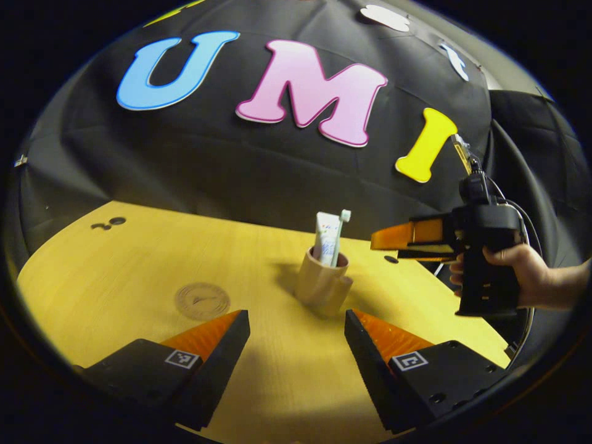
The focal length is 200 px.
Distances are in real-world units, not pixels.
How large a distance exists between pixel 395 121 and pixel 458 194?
0.481 meters

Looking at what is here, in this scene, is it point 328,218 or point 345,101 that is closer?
point 328,218

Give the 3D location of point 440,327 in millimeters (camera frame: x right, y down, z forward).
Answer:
(307, 251, 276)

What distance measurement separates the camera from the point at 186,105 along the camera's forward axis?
352 millimetres

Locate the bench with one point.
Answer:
(121, 290)

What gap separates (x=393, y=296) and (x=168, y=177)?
26.40 inches

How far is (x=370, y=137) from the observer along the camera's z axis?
1.658 feet

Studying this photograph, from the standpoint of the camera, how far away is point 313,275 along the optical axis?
27.3 centimetres

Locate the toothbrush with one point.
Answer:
(346,216)

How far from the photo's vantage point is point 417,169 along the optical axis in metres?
0.573

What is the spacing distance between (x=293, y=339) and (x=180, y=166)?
51.9 cm

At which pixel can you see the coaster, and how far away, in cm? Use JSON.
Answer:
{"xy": [202, 301], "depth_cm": 24.8}

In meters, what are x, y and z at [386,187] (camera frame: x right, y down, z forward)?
(0.300, -0.133, 0.596)

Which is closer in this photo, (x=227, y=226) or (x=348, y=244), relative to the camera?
(x=227, y=226)

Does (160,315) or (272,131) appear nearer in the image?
(160,315)

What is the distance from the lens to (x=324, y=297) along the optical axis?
0.282m

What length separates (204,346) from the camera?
8.1cm

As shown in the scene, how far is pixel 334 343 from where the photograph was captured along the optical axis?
221 mm

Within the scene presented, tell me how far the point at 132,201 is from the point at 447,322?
94.6cm

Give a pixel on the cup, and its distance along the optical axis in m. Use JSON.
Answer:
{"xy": [321, 285], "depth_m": 0.271}

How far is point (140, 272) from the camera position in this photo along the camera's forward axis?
252 mm
